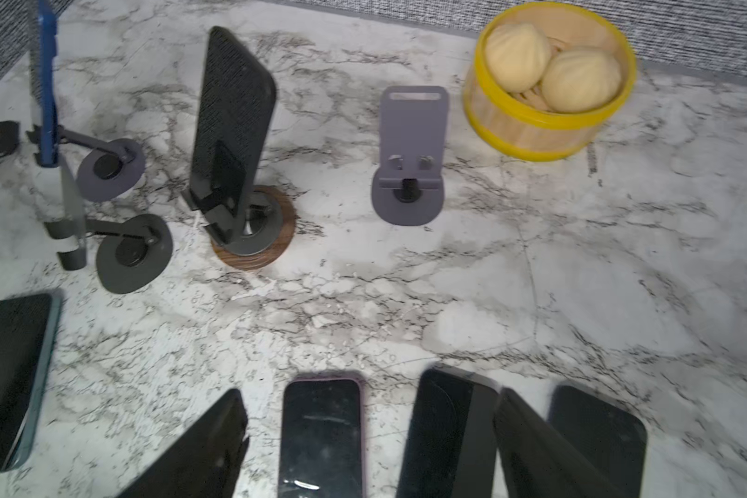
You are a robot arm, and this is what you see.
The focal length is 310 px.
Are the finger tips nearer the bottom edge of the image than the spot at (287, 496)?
No.
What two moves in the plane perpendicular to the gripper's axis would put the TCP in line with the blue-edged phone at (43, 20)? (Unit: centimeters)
Left by 27.2 centimeters and up by 11.8 centimeters.
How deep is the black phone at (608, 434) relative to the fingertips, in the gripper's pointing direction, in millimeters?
99 millimeters.
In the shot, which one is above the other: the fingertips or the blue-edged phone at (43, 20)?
The blue-edged phone at (43, 20).
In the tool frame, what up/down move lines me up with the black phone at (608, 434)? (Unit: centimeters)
Down by 16.5 centimeters.
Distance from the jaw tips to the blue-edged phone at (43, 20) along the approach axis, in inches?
9.2 inches.
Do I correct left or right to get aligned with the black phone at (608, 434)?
Right.
